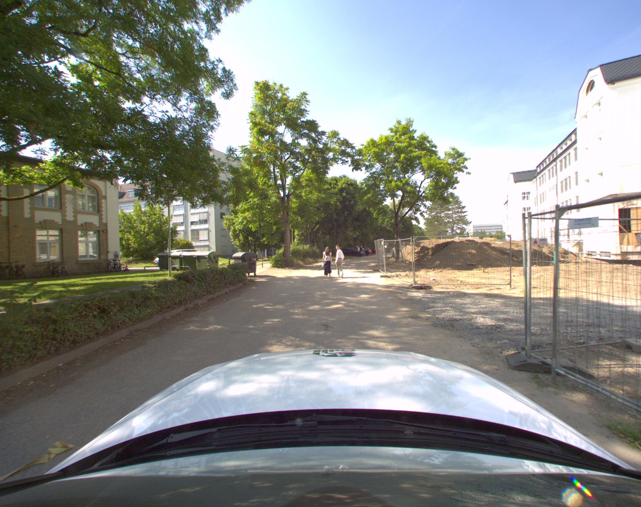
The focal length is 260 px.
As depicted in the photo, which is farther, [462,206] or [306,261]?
[462,206]

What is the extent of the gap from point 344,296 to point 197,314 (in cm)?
433

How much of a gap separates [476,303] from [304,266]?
52.1ft

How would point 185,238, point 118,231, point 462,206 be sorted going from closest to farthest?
1. point 118,231
2. point 185,238
3. point 462,206

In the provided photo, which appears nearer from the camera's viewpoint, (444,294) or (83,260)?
(444,294)

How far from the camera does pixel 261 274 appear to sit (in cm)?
1657

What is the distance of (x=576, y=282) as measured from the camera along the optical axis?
9733 mm

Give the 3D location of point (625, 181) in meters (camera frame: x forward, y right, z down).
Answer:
(24.63, 30.36, -7.05)

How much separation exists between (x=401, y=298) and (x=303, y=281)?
5.64 m

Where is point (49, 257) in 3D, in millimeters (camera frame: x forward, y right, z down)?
(18887, -18657, 282)

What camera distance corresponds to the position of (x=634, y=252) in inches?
974

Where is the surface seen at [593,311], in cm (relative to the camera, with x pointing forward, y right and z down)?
(574, 625, 132)

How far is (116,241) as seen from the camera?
2199cm

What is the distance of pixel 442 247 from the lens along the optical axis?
22.4m

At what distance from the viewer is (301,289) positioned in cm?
1033

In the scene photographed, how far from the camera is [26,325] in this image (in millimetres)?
3313

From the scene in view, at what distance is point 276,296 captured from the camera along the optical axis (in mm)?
8689

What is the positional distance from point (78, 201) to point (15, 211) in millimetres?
3660

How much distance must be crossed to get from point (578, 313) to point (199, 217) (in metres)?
53.3

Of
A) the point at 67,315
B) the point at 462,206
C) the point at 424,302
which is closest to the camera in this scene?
the point at 67,315

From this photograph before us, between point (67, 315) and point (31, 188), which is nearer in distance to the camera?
point (67, 315)

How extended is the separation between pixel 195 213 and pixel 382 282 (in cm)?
4727

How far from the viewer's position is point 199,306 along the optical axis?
7165mm
